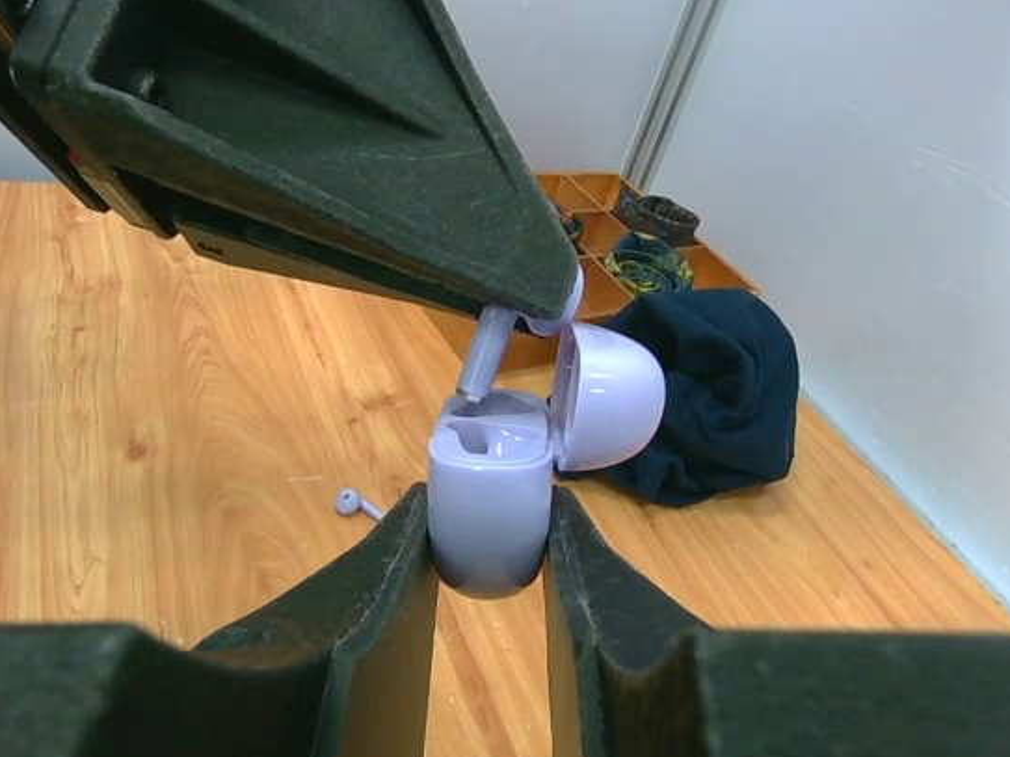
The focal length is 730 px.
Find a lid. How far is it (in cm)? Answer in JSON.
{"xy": [607, 398], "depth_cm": 11.5}
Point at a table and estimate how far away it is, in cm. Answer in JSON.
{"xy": [140, 374], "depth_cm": 50.2}
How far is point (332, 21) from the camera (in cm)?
11.7
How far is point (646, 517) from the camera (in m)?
0.535
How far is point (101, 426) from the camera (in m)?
0.459
